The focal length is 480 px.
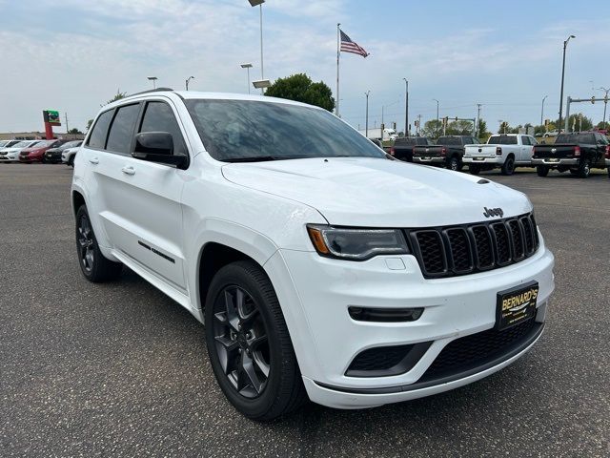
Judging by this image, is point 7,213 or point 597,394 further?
point 7,213

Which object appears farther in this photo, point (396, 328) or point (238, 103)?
point (238, 103)

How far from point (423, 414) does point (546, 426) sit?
2.05 ft

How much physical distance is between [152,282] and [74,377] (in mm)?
806

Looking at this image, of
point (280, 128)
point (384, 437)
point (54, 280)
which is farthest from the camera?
point (54, 280)

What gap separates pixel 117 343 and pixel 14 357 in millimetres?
652

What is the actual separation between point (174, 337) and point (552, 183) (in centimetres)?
1746

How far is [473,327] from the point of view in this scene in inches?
82.5

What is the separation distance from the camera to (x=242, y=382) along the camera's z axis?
2.58 m

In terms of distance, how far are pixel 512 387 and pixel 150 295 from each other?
3.17 m

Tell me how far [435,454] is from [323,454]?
53cm

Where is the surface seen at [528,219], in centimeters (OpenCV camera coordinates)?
(123, -5, 267)

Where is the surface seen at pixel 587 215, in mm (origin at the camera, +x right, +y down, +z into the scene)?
(5639, -276, 9633)

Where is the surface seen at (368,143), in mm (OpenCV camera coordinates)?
(528, -710, 4020)

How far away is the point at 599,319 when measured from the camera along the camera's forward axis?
13.0ft

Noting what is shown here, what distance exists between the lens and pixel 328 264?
1.99m

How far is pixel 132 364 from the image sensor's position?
10.5 ft

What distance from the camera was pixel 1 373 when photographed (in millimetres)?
3055

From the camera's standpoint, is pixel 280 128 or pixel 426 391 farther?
pixel 280 128

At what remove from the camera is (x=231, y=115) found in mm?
3355

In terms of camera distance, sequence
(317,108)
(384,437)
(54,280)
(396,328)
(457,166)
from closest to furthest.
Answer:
1. (396,328)
2. (384,437)
3. (317,108)
4. (54,280)
5. (457,166)

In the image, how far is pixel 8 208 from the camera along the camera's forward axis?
35.0 feet

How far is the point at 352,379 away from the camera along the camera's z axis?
6.60 ft
